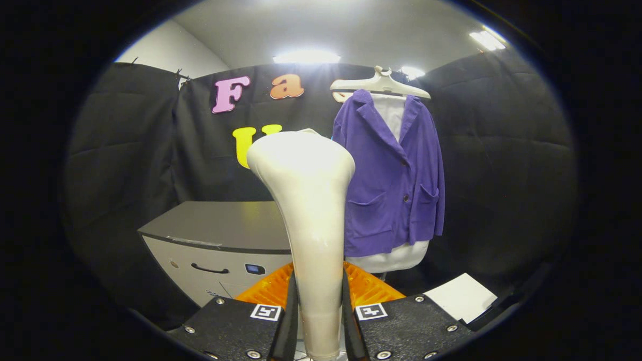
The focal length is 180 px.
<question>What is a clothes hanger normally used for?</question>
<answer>It is used to hang up clothes so they keep their shape.</answer>
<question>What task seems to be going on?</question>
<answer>The gripper seems to be holding a white handheld device near a hanging garment, perhaps to steam it.</answer>
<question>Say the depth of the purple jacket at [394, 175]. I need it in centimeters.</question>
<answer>50.4</answer>
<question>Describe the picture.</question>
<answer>A gripper holds a smooth white object in front of a purple jacket on a hanger, with a low cabinet and colourful letters against black curtains.</answer>
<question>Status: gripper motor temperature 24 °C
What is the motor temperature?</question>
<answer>The gripper motor temperature is 24 °C.</answer>
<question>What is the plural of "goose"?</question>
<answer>The plural of "goose" is "geese".</answer>
